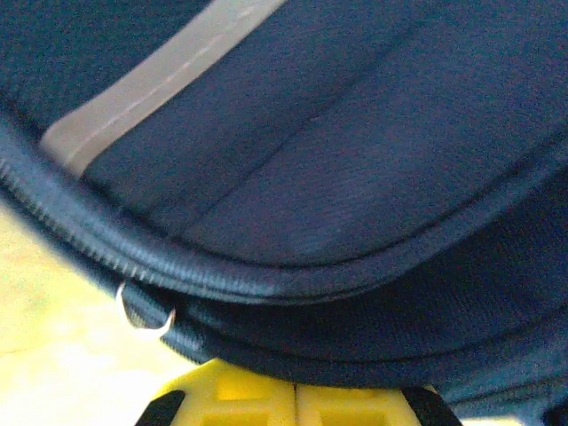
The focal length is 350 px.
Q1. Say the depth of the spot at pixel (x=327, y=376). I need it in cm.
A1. I'd say 6.5 centimetres.

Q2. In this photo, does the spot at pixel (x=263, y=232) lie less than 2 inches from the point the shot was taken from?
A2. no

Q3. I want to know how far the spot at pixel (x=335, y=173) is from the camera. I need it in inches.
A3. 2.9 inches from the camera.

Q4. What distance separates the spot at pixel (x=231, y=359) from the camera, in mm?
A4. About 70 millimetres from the camera.

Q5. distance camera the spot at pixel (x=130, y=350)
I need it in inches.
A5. I'd estimate 6.6 inches.

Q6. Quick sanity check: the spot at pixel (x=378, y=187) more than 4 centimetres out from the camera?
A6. yes

